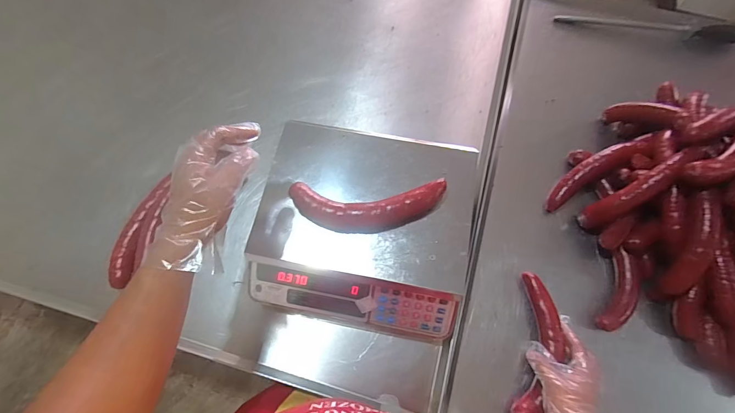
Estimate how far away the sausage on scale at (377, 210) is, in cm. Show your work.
Edges: (288, 195), (446, 190)
Actual size ≈ 25.1 cm
Size in pixels = √((446 - 288)² + (195 - 190)²) = 158 px
Focal length ≈ 360 px
Depth = focal length × actual size / size in pixels = 360 × 25.1 / 158 = 57.2 cm
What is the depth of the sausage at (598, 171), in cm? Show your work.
Edges: (546, 200), (652, 135)
Actual size ≈ 24.0 cm
Size in pixels = √((652 - 546)² + (200 - 135)²) = 124 px
Depth = focal length × actual size / size in pixels = 360 × 24.0 / 124 = 69.7 cm
